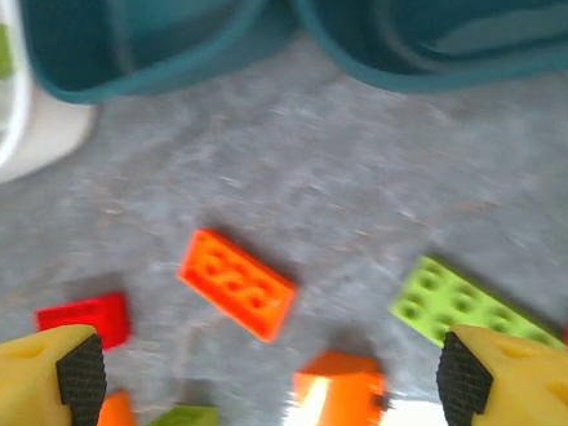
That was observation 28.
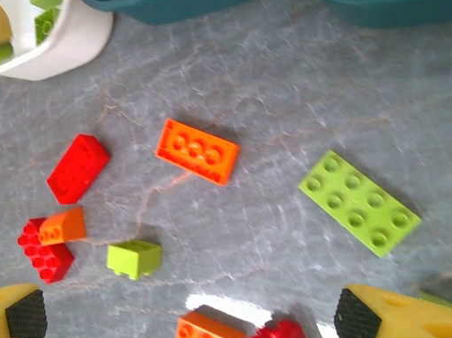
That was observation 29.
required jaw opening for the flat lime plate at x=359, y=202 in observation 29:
0.031 meters
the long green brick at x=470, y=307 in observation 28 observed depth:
0.212 meters
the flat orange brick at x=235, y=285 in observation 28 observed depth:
0.273 meters
